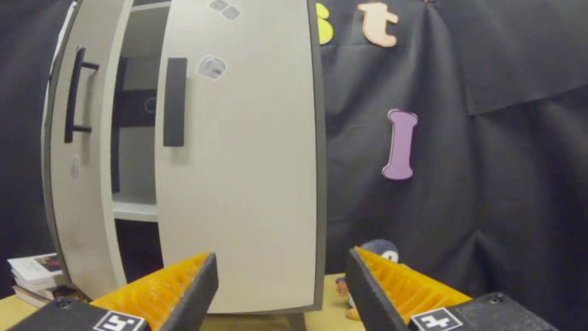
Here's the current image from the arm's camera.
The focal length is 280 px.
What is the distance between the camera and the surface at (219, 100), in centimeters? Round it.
41 cm.

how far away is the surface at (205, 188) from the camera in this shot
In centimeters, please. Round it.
41 cm.

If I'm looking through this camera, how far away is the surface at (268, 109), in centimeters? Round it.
42 cm.

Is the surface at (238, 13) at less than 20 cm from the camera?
No.

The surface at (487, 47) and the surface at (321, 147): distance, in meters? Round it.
0.94 m.

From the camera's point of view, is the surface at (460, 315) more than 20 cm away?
No.

